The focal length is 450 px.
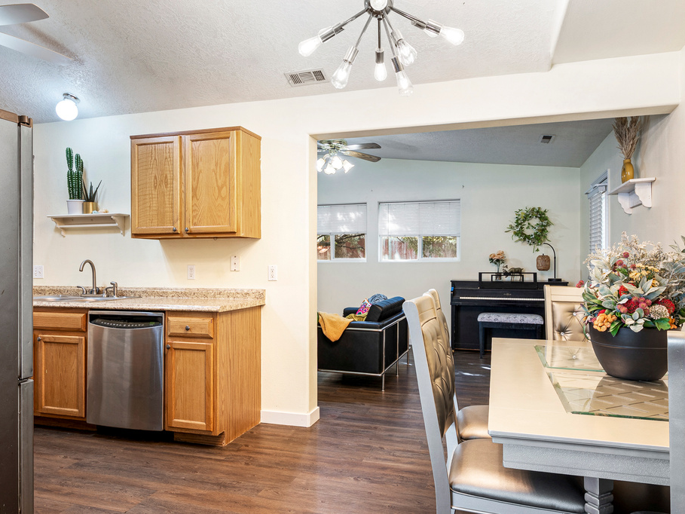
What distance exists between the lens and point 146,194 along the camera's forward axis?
3.34 meters

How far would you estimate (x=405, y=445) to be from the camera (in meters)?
2.85

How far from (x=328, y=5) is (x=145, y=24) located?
3.36ft

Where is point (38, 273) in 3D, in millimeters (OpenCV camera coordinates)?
(-2661, 141, 4016)

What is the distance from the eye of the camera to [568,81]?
269 centimetres

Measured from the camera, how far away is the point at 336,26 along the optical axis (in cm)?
163

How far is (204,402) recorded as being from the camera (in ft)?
9.39

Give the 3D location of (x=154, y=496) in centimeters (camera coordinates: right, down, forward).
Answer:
(-93, 119, 226)

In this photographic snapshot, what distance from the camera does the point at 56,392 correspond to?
10.5 ft

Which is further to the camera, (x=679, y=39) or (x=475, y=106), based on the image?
(x=475, y=106)

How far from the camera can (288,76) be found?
2973mm

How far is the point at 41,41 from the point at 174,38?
84cm

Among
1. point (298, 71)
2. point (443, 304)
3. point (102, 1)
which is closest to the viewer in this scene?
point (102, 1)

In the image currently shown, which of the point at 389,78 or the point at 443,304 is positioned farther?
the point at 443,304

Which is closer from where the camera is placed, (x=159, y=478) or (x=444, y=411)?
(x=444, y=411)

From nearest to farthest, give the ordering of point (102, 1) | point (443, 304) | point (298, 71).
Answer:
point (102, 1) → point (298, 71) → point (443, 304)

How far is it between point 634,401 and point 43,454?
3184 mm

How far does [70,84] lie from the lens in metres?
3.26

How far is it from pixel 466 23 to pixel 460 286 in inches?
168

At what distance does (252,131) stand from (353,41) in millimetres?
1200

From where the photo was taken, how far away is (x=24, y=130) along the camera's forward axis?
4.42 feet

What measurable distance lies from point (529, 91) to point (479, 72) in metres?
0.33

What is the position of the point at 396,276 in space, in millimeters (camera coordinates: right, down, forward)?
(837, 310, 6973)
